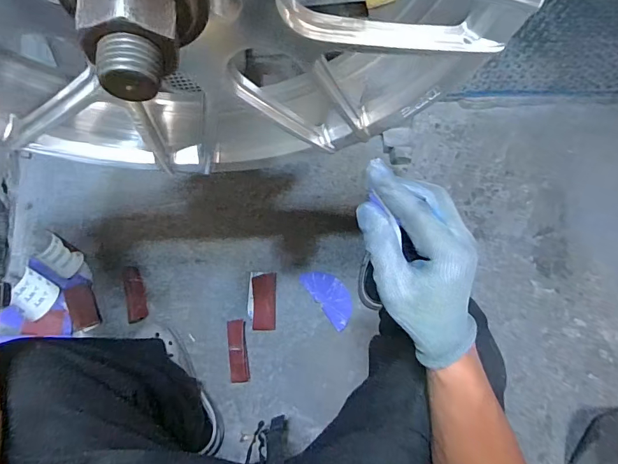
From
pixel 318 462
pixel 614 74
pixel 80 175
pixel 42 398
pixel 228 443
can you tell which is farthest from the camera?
pixel 614 74

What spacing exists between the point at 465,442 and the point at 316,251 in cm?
58.2

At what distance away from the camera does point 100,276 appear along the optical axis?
85.1cm

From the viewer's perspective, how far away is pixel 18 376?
37.7cm

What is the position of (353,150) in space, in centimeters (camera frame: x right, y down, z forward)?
(11.0, -19.9, 97.8)

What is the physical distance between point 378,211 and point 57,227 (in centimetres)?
81.6

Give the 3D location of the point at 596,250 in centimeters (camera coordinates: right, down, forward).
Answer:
(65.9, 4.2, 91.3)

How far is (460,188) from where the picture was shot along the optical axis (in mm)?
959

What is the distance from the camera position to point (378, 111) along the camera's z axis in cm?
42.1

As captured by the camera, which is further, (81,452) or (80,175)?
(80,175)

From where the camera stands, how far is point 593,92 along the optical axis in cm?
100.6

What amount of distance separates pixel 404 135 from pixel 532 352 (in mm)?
555

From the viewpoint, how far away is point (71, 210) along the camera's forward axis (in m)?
0.88

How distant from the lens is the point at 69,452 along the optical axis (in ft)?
1.29

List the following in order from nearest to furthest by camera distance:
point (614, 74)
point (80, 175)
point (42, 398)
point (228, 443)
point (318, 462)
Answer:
point (42, 398)
point (318, 462)
point (228, 443)
point (80, 175)
point (614, 74)

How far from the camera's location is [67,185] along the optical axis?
0.89m

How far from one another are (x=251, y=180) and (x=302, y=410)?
0.52 meters

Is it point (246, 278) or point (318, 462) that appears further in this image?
point (246, 278)

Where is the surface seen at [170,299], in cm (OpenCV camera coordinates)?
(-29.5, 14.3, 85.0)

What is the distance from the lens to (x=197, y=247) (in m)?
0.89

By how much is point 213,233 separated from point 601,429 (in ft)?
2.95

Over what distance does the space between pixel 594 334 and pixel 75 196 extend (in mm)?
1181

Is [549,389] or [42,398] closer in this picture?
[42,398]
